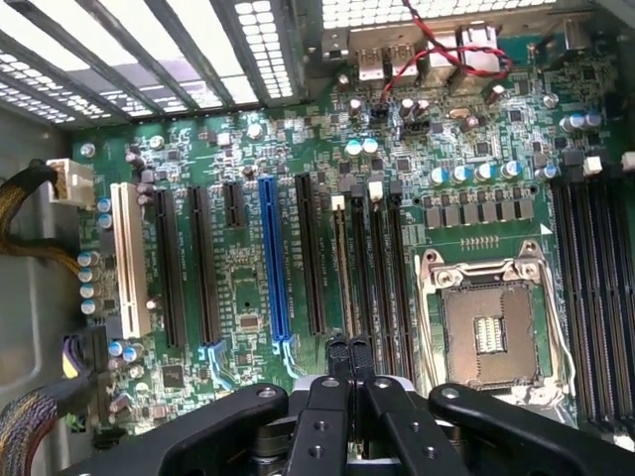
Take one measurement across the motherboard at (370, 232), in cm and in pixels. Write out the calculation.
True size ≈ 27.3 cm
Edge pixels: (82, 247), (555, 224)
Apparent size = sqrt((555 - 82)^2 + (247 - 224)^2) = 474 px
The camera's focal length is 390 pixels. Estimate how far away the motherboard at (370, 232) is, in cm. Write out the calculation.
Depth = focal length * true size / apparent size = 390 * 27.3 / 474 = 22.5 cm
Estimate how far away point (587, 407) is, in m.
0.213
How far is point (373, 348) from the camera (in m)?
0.218
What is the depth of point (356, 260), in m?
0.220
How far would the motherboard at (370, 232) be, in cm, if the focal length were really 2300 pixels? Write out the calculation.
Depth = focal length * true size / apparent size = 2300 * 27.3 / 474 = 132.5 cm
